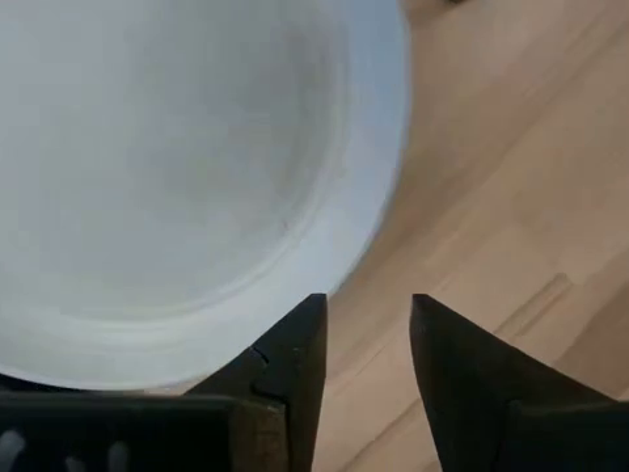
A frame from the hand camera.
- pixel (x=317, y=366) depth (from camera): 3.2 inches
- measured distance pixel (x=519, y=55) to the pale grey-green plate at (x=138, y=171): 5.6 inches
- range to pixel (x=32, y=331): 6.2 inches
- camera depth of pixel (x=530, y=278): 6.6 inches
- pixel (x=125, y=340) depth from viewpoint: 6.3 inches
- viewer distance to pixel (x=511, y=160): 6.1 inches
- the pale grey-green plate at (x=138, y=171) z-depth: 6.2 inches
